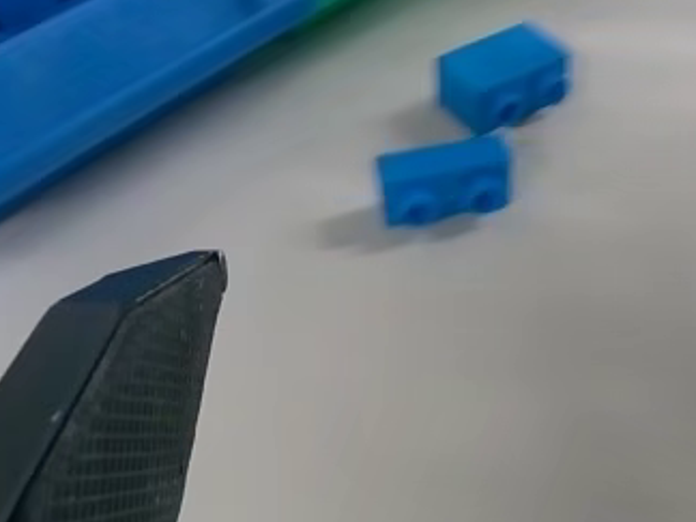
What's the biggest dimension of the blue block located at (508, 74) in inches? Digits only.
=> 1.5
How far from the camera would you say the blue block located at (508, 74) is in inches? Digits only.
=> 8.7
